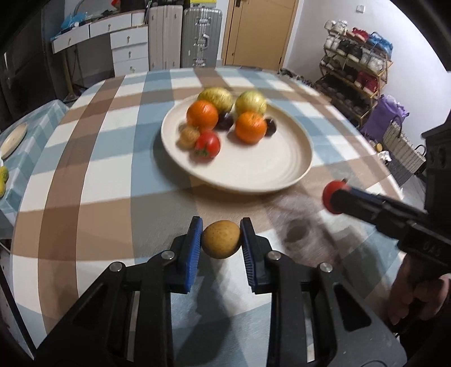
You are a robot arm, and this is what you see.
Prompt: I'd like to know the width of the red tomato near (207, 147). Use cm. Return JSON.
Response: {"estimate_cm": 2.7}

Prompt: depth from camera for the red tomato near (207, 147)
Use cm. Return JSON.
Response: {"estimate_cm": 18.2}

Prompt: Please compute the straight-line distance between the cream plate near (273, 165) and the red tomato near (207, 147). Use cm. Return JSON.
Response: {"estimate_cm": 8.6}

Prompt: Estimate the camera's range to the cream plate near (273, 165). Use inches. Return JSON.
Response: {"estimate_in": 8.3}

